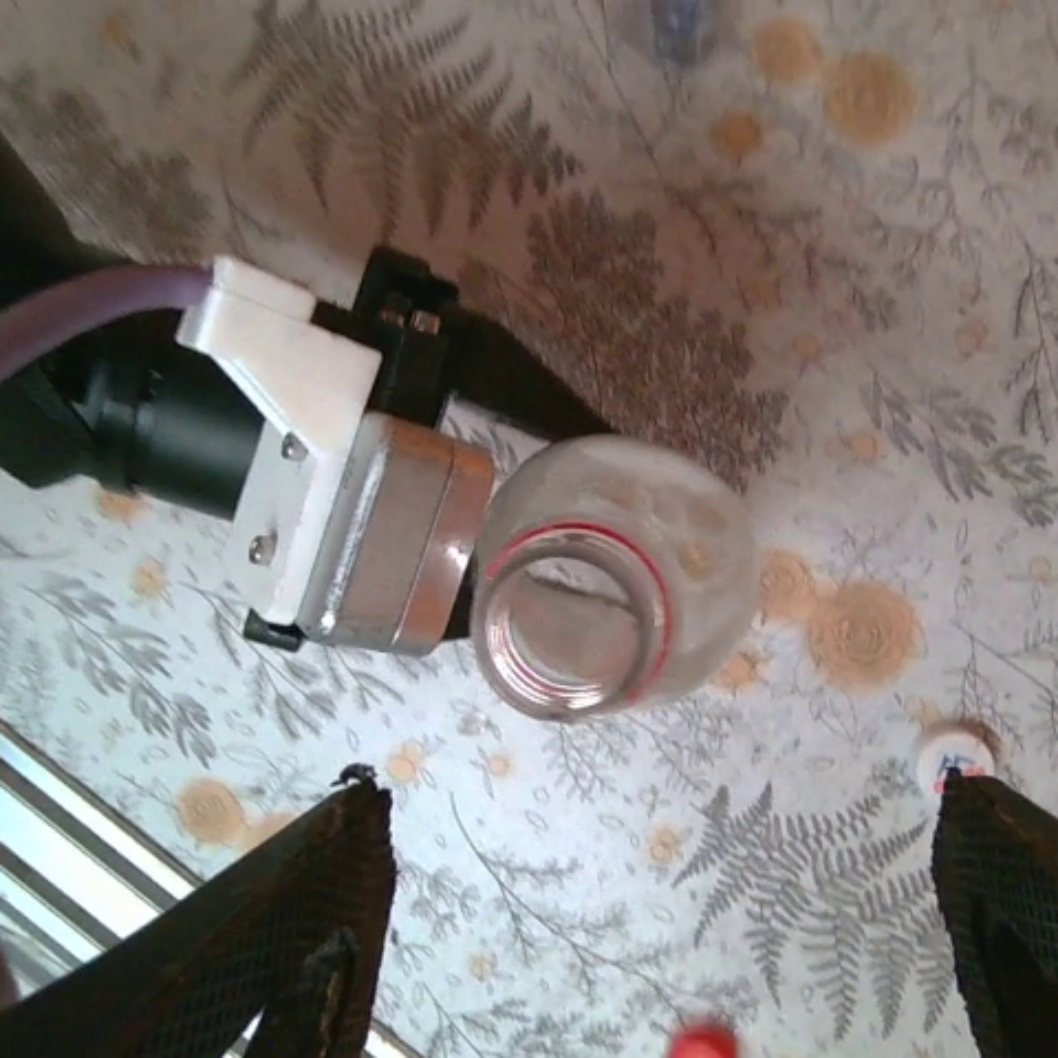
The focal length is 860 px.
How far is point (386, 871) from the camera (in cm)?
9.4
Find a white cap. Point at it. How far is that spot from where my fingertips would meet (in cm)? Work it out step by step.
Where the fingertips would meet: pixel (667, 824), depth ≈ 9.6 cm
White cap: pixel (946, 748), depth ≈ 34.4 cm
Forward = object depth − fingertip depth = 34.4 − 9.6 = 24.8 cm
Right of the fingertips ≈ 11.7 cm
Down from the fingertips ≈ 5.3 cm
Total distance = √(forward² + right² + down²) = √(24.8² + 11.7² + 5.3²) = 27.9 cm
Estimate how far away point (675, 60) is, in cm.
35.4
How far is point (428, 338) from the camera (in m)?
0.153
